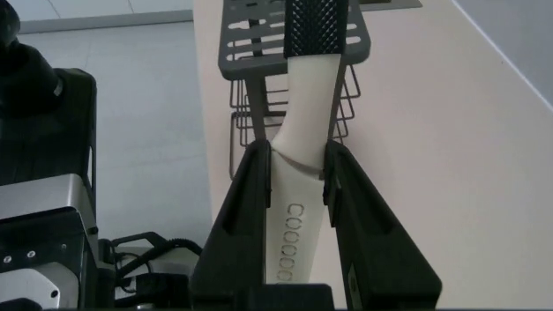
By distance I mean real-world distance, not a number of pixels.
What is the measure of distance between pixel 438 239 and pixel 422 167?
89 millimetres

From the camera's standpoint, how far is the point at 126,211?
3.548 ft

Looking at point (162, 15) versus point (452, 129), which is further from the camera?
point (162, 15)

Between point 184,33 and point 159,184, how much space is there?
0.967m

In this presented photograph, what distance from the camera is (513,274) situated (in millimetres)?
303

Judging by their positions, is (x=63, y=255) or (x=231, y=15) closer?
(x=231, y=15)

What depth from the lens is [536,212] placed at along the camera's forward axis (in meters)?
0.334

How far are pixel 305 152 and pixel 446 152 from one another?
1.083ft

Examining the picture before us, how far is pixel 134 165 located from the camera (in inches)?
46.78

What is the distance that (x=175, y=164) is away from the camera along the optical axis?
1177 mm

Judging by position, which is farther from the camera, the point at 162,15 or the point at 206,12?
the point at 162,15

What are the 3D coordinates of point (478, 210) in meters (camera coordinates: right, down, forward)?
(0.238, 0.064, 0.336)

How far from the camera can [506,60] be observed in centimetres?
45.0

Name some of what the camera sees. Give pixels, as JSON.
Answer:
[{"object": "knife", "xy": [308, 103]}, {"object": "rack", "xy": [252, 55]}]

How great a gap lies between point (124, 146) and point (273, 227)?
1.288 metres

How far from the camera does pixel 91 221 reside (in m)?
0.393

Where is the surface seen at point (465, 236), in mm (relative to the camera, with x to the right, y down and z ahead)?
(213, 92, 323)

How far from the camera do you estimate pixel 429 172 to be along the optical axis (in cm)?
36.1
